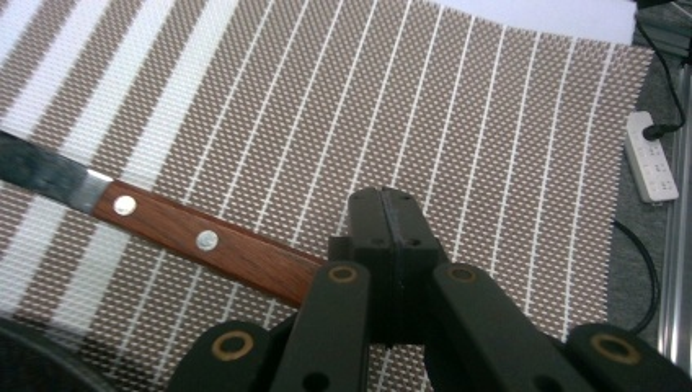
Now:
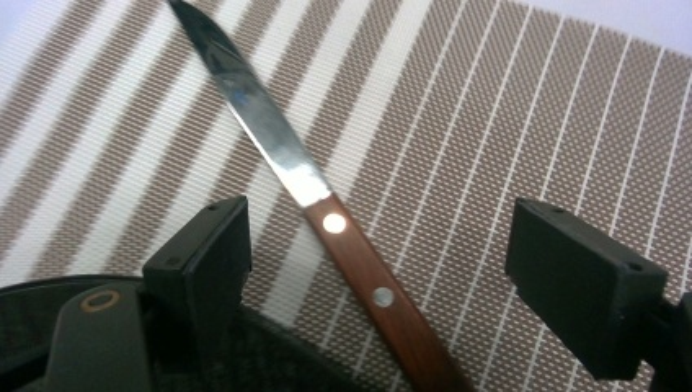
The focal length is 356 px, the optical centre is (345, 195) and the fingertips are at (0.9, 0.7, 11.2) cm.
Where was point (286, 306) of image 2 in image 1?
[81, 309]
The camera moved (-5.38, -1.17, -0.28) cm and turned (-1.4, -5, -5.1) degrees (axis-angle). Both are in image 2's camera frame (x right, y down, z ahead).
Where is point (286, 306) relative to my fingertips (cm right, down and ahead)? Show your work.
In image 1: (81, 309)
Lens distortion: small
Without the rotation = (81, 309) rotated by (1.4, 5, 5.1) degrees = (120, 272)
Shift in x = 120 - 286 = -166 px
Pixels from centre = 120 - 345 = -225 px
Depth = (focal length * move right - pixels from centre * move ahead) / shift = (356 * (-5.38) - (-225) * (-0.28)) / (-166) = (-1915.28 - 63) / (-166) = -1978.28 / (-166) = 11.9 cm
Right of the camera = (x - centre x) * depth / focal length = (286 - 345) * 11.9 / 356 = -2.0 cm
Down from the camera = (y - centre y) * depth / focal length = (306 - 195) * 11.9 / 356 = 3.7 cm
From the fingertips = (right, down, depth) - fingertips = (-2.0, 3.7, 11.9) - (0.9, 0.7, 11.2) = (-2.9, 3.0, 0.7) cm
Would the fingertips close on that exact spot? no
